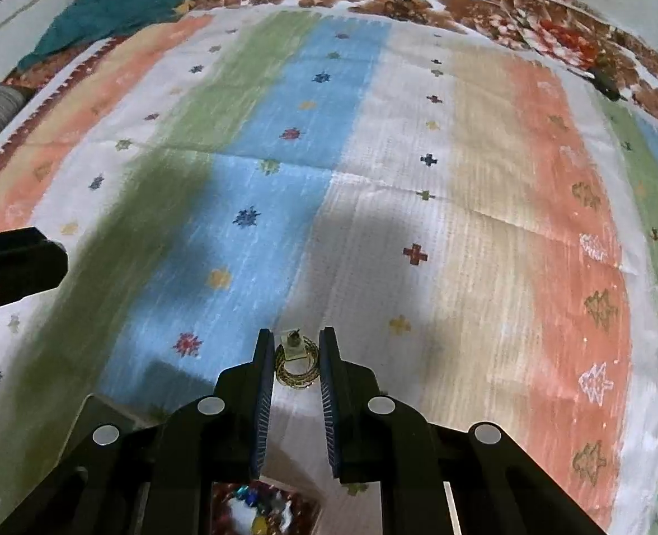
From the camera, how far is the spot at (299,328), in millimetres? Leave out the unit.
237
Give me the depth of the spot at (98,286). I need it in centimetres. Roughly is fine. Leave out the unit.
25
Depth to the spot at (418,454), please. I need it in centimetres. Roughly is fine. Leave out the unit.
6
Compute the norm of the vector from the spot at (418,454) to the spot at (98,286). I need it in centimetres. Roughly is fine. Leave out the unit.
28
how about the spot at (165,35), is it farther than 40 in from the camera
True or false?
False
